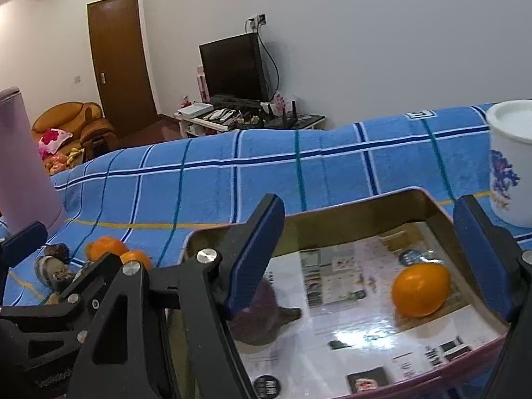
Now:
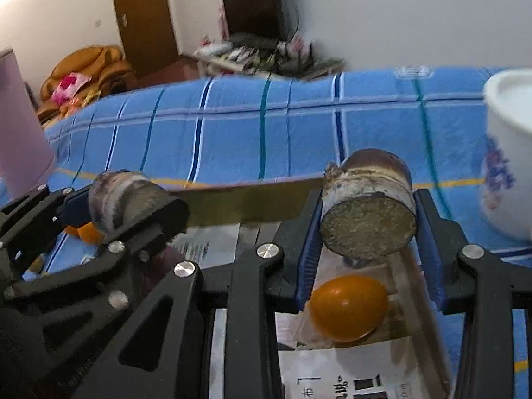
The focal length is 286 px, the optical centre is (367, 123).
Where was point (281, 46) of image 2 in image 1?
[264, 104]
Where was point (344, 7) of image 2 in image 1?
[323, 64]
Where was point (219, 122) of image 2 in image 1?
[255, 168]
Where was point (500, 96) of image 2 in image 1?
[499, 120]
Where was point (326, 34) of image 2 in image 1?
[307, 91]
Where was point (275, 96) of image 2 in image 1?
[306, 143]
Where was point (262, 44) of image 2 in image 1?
[244, 104]
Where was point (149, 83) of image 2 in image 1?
[133, 143]
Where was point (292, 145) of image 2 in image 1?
[329, 183]
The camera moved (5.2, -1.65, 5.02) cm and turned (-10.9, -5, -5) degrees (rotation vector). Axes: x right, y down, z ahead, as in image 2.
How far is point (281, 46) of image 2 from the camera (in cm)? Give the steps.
Same point in image 1: (264, 104)
Lens distortion: too large to triangulate
Depth ≈ 158.7 cm
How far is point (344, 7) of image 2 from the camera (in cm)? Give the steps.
Same point in image 1: (323, 64)
Lens distortion: too large to triangulate
Depth ≈ 141.2 cm
